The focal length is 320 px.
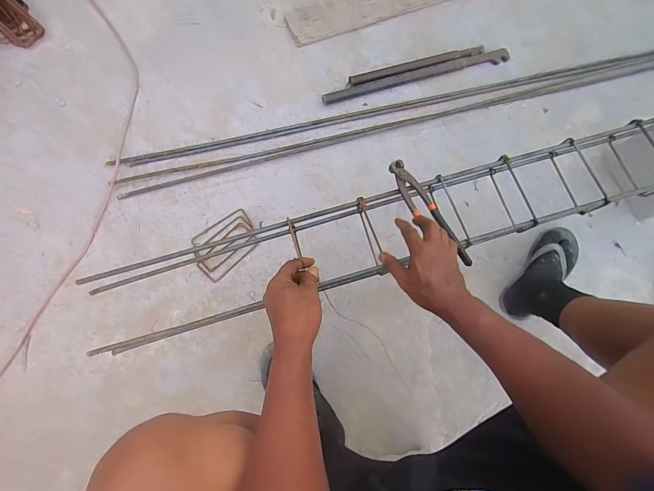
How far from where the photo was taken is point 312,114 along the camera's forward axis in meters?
0.879

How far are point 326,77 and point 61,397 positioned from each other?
104.7cm

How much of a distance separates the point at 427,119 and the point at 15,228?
110.0 cm

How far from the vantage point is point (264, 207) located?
0.823 metres

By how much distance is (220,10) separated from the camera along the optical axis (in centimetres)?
93.1

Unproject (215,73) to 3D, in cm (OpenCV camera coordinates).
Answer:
(-31.2, -48.3, 89.7)

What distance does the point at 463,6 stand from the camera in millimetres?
990

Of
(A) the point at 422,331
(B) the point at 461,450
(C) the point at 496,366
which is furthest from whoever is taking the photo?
(A) the point at 422,331

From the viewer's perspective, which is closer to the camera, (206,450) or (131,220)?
(206,450)

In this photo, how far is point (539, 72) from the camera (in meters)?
0.921

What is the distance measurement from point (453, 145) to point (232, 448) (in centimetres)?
85.3

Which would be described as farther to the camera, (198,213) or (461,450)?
(198,213)

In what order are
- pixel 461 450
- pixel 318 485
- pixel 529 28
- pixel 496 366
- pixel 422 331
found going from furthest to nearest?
pixel 529 28 → pixel 422 331 → pixel 461 450 → pixel 496 366 → pixel 318 485

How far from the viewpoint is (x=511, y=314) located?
75.9 centimetres

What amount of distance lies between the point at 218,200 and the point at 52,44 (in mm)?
702

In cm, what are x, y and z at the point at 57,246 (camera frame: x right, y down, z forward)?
(-66.4, 0.2, 78.9)

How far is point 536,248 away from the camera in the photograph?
779 millimetres

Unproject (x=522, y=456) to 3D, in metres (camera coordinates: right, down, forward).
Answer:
(0.246, 0.265, 0.402)

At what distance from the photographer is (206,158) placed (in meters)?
0.838

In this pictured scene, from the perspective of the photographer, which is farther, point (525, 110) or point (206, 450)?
point (525, 110)

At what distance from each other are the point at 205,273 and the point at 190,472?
0.528m

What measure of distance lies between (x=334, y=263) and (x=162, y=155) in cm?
53.3

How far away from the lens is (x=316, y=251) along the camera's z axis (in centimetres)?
79.4
